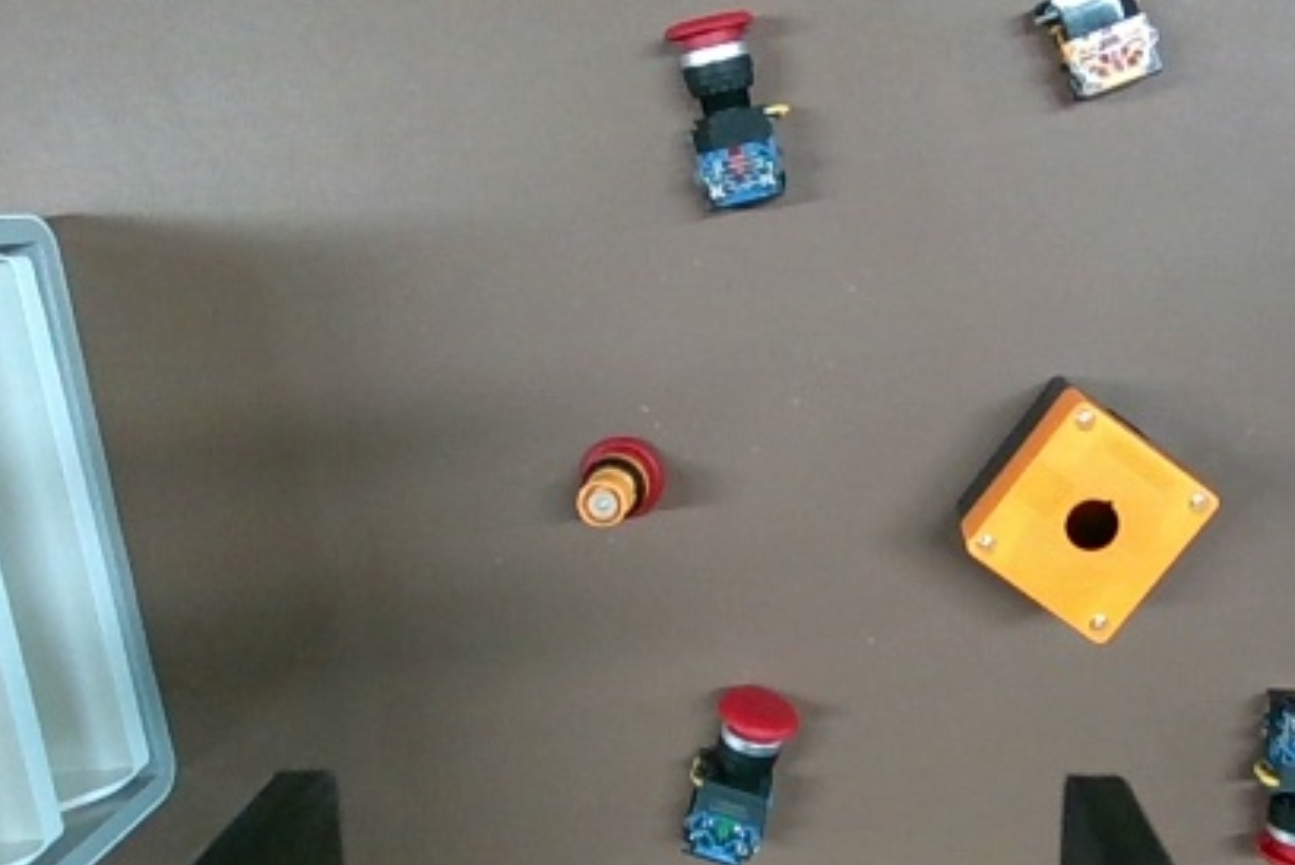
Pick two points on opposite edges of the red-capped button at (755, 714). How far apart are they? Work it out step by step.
Real size ~ 3.6 cm
Edge pixels: (719, 704), (795, 726)
Size in pixels = sqrt((795 - 719)**2 + (726 - 704)**2) = 79 px
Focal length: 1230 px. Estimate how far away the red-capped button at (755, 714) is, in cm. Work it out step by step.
Distance = focal length * real size / size in pixels = 1230 * 3.6 / 79 = 56.1 cm
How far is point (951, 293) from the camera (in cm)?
54.0
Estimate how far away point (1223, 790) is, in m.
0.579
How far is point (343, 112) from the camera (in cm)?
53.9
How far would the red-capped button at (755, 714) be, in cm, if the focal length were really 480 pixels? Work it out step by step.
Distance = focal length * real size / size in pixels = 480 * 3.6 / 79 = 21.9 cm
